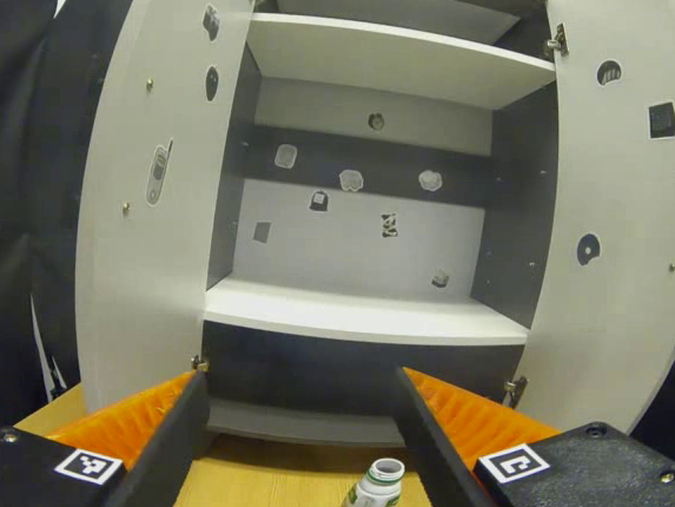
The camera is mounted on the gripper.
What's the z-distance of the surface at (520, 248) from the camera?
592 mm
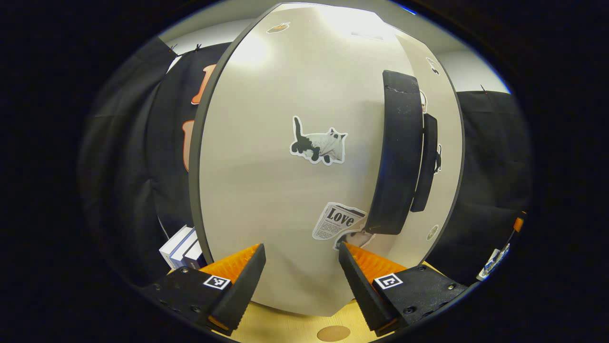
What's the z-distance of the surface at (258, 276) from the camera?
103 mm
